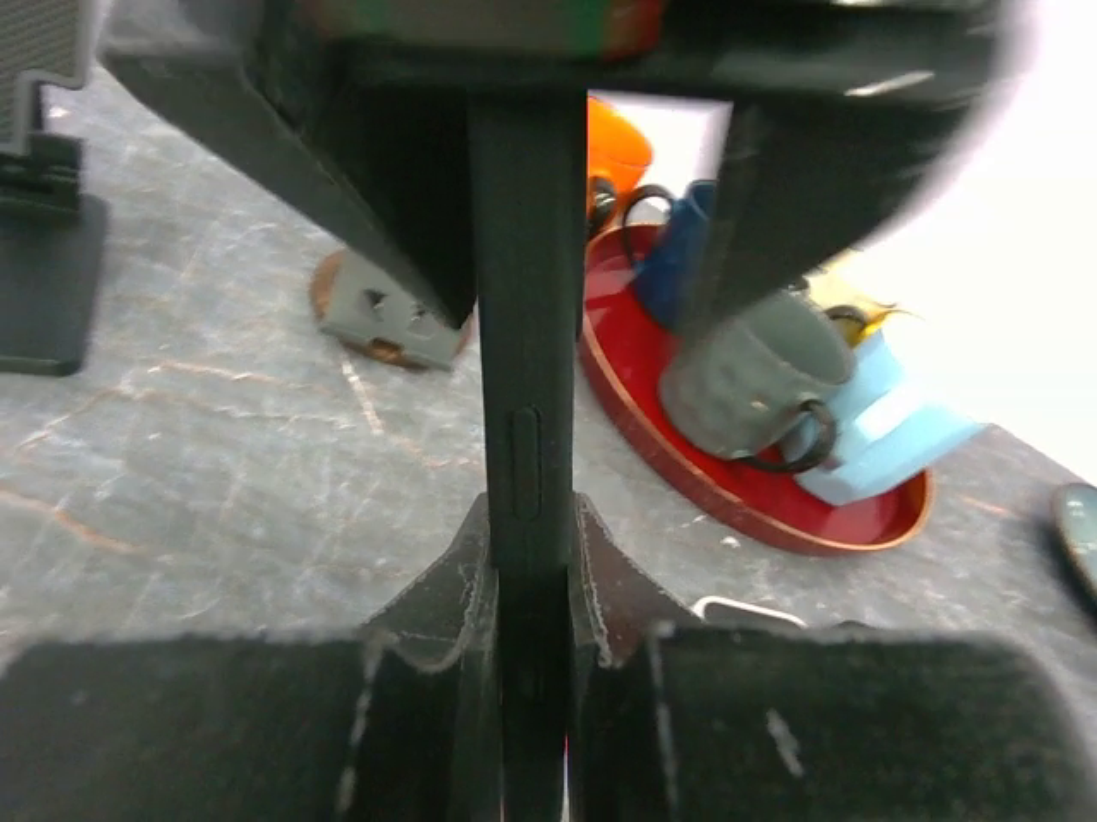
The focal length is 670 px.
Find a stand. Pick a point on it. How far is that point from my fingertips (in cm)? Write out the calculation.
Where the fingertips would meet: at (536, 506), depth ~ 14.9 cm
Stand: at (52, 223), depth ~ 31.3 cm
Ahead = object depth - fingertip depth = 31.3 - 14.9 = 16.4 cm
Right of the fingertips ~ -23.1 cm
Down from the fingertips ~ -11.0 cm
Distance = sqrt(ahead**2 + right**2 + down**2) = sqrt(16.4**2 + (-23.1)**2 + (-11.0)**2) = 30.4 cm
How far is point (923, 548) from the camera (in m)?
0.472
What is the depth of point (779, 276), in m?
0.086
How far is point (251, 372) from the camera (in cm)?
31.8
